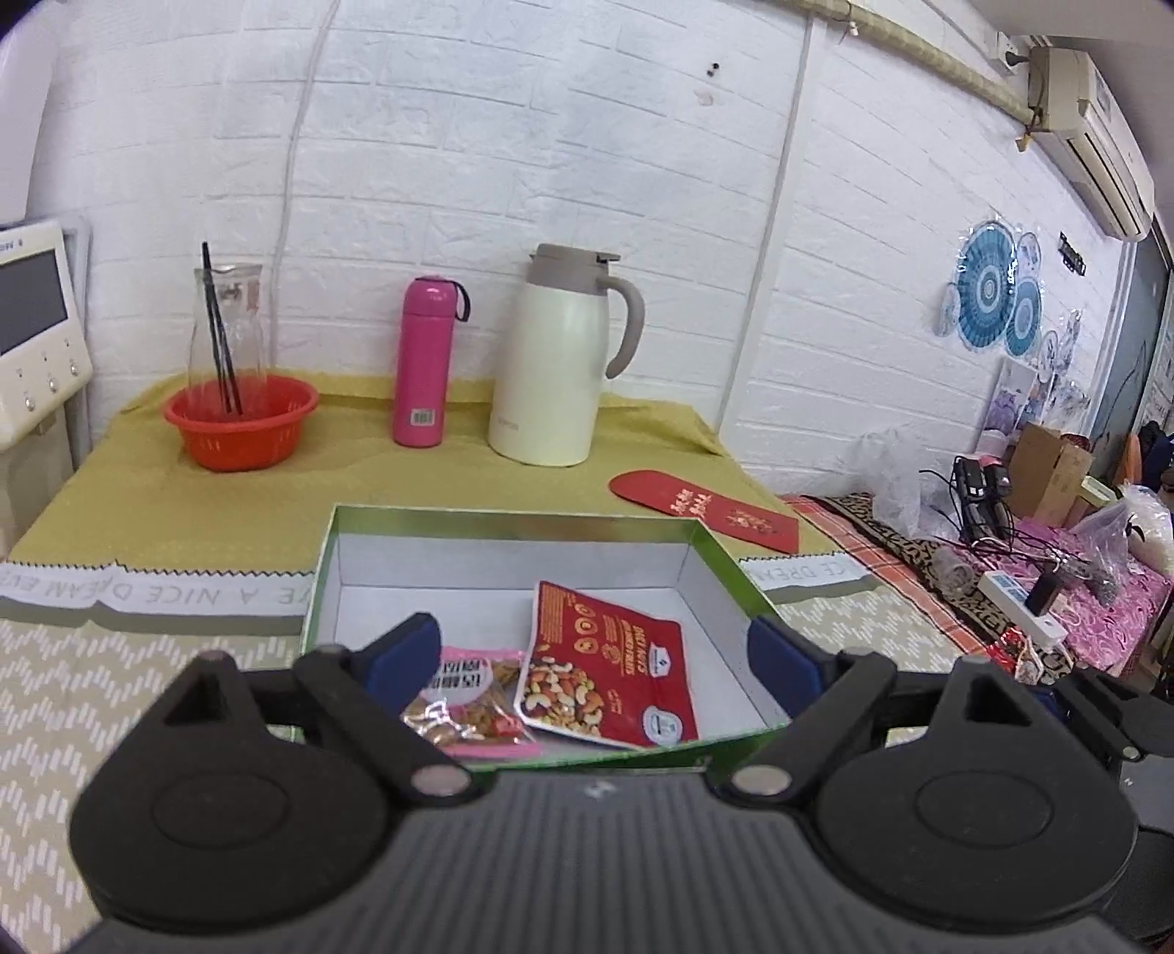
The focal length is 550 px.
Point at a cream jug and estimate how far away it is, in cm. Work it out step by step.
Pixel: (560, 360)
Endpoints: (543, 466), (592, 250)
Span in pixels = sqrt((592 - 543)^2 + (466 - 250)^2) = 221 px
True span: about 26.2 cm
Distance from the camera = focal length * true span / span in pixels = 550 * 26.2 / 221 = 65.2 cm
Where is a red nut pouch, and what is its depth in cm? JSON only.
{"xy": [608, 672], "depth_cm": 32.3}
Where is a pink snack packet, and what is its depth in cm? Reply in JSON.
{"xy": [469, 694], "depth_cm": 26.3}
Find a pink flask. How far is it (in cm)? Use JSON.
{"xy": [424, 362], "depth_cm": 59.4}
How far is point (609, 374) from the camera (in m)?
0.622
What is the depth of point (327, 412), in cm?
62.7
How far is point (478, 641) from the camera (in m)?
0.356
